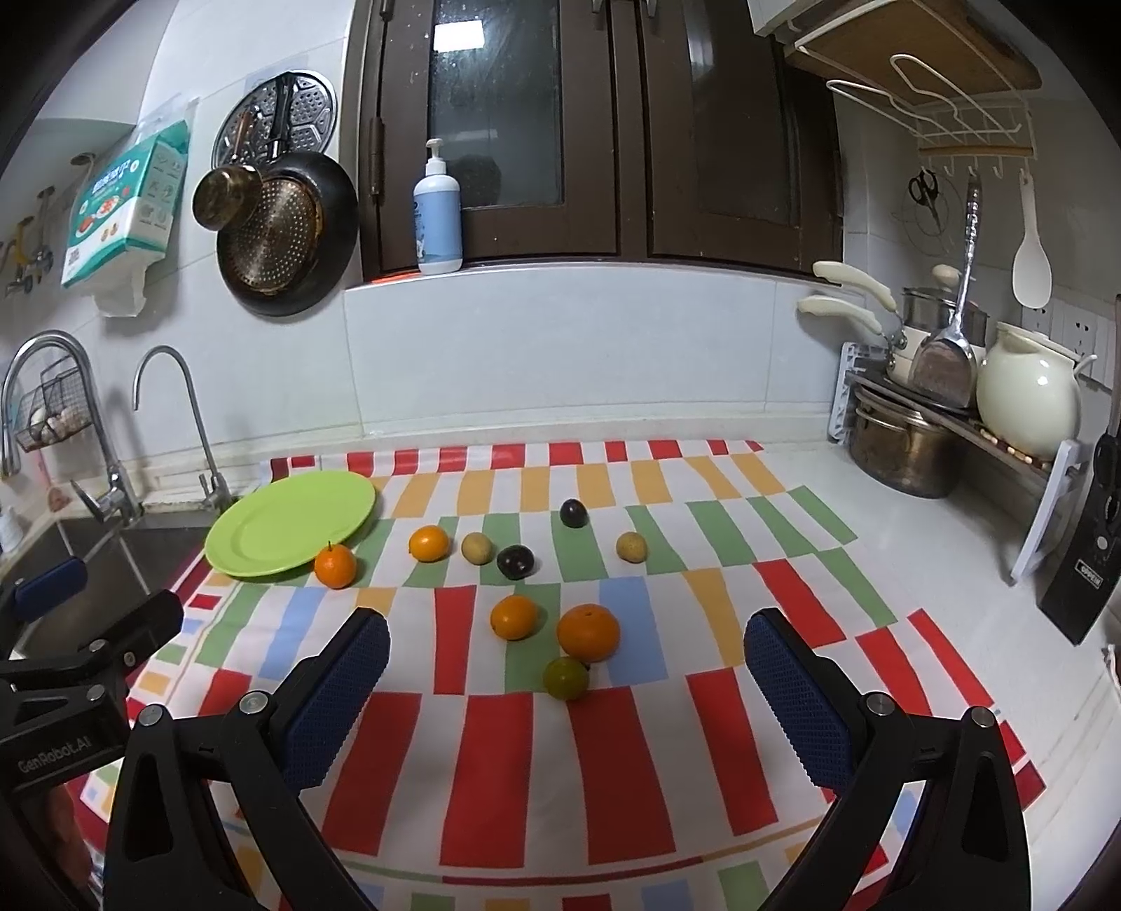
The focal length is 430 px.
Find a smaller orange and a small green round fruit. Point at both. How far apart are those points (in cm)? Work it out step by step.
Smaller orange: pixel (513, 617), depth ≈ 28.4 cm
Small green round fruit: pixel (566, 678), depth ≈ 24.0 cm
Offset in the image plane ≈ 4.4 cm
Depth offset = 28.4 - 24.0 = 4.4 cm
Distance = √(offset in the image plane² + depth offset²) = √(4.4² + 4.4²) = 6.2 cm
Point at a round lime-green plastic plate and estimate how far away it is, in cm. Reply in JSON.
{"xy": [281, 519], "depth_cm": 42.8}
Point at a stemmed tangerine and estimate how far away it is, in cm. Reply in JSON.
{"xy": [335, 566], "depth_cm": 32.6}
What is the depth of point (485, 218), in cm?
50.4
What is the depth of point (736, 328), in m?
0.541
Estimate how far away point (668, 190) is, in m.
0.501
